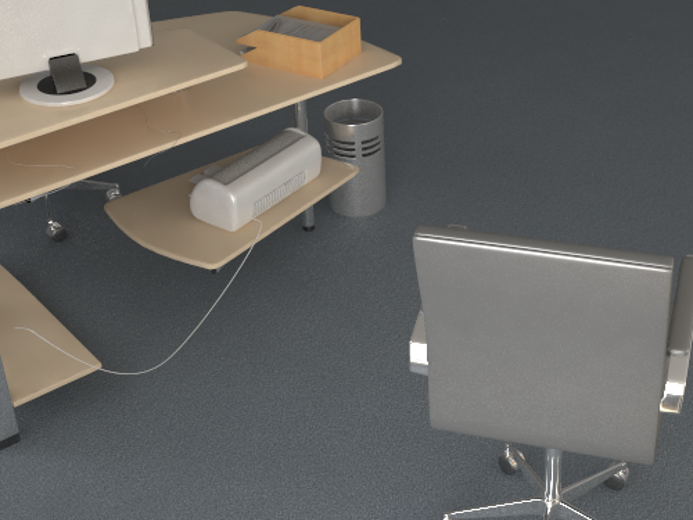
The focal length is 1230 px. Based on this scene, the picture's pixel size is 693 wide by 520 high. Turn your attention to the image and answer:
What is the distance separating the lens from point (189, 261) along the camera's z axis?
3703 mm

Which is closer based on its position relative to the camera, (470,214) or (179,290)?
(179,290)

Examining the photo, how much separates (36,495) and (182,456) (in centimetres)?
38

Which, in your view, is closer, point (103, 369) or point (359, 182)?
point (103, 369)

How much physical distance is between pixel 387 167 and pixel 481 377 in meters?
2.23

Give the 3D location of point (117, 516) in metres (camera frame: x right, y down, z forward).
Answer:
(-0.58, 0.65, 3.22)

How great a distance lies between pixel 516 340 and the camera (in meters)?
2.46

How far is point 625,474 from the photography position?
317cm

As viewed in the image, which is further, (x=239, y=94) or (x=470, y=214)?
(x=470, y=214)

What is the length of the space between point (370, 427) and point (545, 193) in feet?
4.66

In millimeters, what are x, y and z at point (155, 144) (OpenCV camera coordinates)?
(-513, -312, 3353)

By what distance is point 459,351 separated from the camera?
253 centimetres

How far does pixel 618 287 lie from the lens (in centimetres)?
224

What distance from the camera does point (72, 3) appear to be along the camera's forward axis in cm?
321

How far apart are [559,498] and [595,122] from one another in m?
2.31

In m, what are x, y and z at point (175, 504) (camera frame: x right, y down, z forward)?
(-0.44, 0.63, 3.24)

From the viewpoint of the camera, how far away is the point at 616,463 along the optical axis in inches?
125

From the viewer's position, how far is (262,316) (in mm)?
3921

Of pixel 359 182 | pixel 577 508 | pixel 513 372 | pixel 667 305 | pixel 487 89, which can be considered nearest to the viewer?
pixel 667 305

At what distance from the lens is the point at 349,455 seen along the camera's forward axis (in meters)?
3.36

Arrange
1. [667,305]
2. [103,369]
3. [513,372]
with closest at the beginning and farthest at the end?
[667,305] → [513,372] → [103,369]

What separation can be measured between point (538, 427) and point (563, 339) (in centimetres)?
27

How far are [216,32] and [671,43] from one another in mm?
2505
